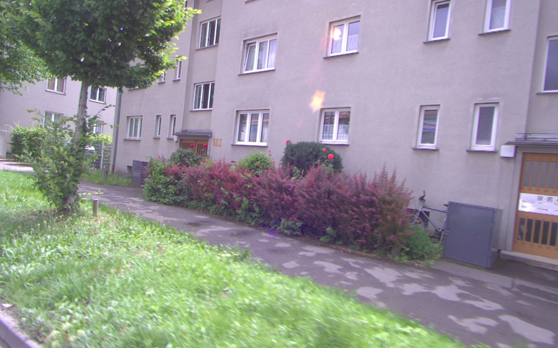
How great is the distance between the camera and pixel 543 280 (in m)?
5.42

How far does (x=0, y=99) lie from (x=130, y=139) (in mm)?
11204

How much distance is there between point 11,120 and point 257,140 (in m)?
20.0

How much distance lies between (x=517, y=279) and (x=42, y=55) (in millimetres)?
8476

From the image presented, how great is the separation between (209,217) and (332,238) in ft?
11.1

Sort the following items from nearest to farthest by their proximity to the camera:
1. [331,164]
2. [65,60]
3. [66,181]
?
[65,60] → [66,181] → [331,164]

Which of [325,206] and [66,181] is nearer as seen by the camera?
[66,181]

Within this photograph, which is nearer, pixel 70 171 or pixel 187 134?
pixel 70 171

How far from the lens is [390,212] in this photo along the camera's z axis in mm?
5775

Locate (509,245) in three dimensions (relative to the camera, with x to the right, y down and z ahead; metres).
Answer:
(4.91, 1.46, 6.82)

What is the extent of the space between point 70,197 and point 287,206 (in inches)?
159

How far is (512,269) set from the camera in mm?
5894

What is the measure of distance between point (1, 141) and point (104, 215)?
21594 mm

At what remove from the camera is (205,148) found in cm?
1347

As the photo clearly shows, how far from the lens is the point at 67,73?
4.96 meters

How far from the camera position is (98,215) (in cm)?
595

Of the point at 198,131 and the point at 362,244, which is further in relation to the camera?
the point at 198,131

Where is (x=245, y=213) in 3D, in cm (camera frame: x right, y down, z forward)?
(-82, 91, 781)

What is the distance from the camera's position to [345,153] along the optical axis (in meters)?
9.34

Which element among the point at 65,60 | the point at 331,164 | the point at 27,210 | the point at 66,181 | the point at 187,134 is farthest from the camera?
the point at 187,134

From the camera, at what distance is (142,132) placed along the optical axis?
53.9 ft

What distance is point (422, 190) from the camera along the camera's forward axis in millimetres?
8001

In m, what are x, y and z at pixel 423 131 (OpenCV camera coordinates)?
(3.67, -1.04, 8.22)
